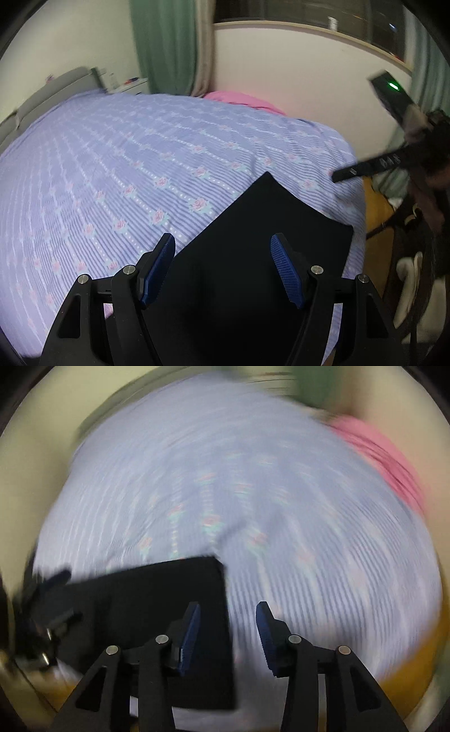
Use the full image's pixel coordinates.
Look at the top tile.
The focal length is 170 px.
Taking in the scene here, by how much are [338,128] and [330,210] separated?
1.068 m

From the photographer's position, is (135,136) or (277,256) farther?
(135,136)

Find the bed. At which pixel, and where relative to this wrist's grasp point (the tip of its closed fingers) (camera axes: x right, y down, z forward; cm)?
[113,174], offset (-21.7, -6.5, 16.0)

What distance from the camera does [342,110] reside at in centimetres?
85.3

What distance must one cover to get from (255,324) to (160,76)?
6.233 ft

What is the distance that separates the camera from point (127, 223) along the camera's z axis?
0.220m

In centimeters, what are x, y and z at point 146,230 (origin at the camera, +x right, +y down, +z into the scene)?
(-10.4, 5.4, 21.2)

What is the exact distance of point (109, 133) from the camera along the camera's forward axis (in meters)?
0.418

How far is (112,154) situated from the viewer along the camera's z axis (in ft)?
1.109

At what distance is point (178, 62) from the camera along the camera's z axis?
115.2cm

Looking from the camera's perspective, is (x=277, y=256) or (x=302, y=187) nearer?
(x=277, y=256)

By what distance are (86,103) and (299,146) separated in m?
1.328

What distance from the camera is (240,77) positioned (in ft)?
3.774

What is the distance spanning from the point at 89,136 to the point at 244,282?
604 mm

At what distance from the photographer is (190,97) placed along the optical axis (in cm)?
57.8

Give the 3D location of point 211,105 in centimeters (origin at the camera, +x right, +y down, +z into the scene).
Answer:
(-3.8, -26.7, 49.8)

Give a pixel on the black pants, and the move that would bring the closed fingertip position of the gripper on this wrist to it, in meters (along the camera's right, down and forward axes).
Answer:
(253, 267), offset (0.035, 0.053, 0.050)

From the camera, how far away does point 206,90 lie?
1.279 metres

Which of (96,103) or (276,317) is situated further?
(96,103)
